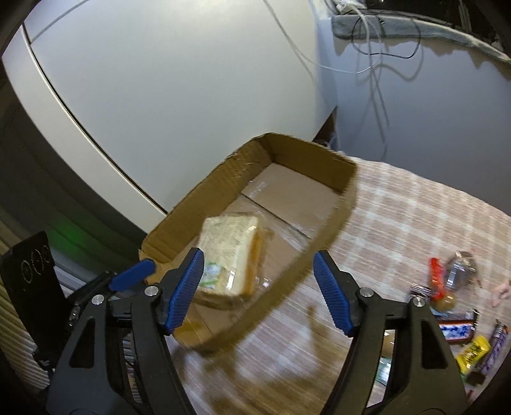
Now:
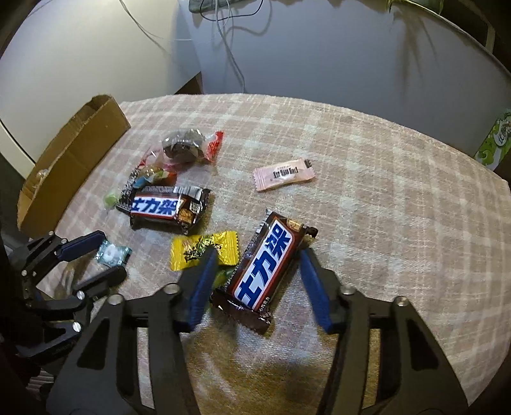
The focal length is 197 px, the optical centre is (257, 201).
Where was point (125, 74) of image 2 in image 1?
[281, 101]
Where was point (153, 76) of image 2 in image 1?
[304, 108]
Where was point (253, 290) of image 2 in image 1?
out of view
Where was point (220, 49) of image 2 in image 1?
[363, 86]
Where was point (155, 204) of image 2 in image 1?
[457, 330]
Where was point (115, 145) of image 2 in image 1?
[347, 229]
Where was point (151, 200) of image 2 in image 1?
[454, 327]
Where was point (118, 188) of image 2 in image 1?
hidden
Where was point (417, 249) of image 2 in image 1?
out of view
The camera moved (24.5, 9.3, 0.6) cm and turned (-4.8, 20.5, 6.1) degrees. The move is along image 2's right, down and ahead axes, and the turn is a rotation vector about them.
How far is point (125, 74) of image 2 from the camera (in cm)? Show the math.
In image 1: (281, 101)
Lens distortion: too large to triangulate
Estimated depth ≈ 35.3 cm
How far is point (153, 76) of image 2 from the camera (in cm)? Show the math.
In image 1: (304, 108)
Lens distortion: too large to triangulate
Estimated depth ≈ 44.5 cm
